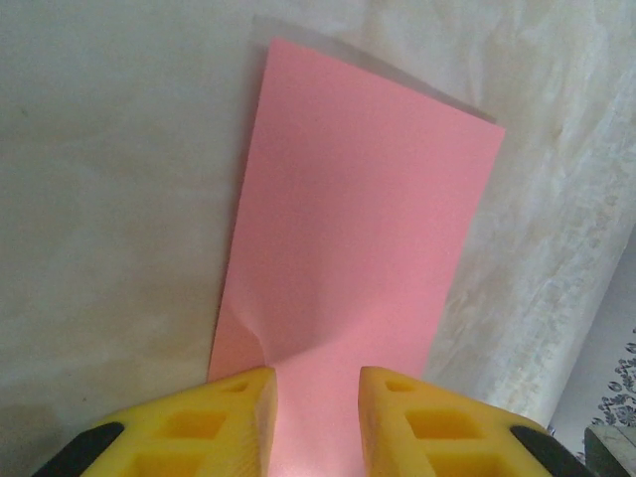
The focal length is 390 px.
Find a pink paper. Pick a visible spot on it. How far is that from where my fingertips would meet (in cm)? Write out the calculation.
Where the fingertips would meet: at (314, 384), depth ≈ 9.4 cm
Pink paper: at (368, 171), depth ≈ 9.3 cm
Ahead = object depth - fingertip depth = 9.3 - 9.4 = -0.1 cm
Right of the fingertips ≈ 1.3 cm
Down from the fingertips ≈ -5.1 cm
Distance = √(ahead² + right² + down²) = √((-0.1)² + 1.3² + (-5.1)²) = 5.3 cm
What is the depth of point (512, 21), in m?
0.12
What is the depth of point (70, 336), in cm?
5.8
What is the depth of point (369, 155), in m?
0.09
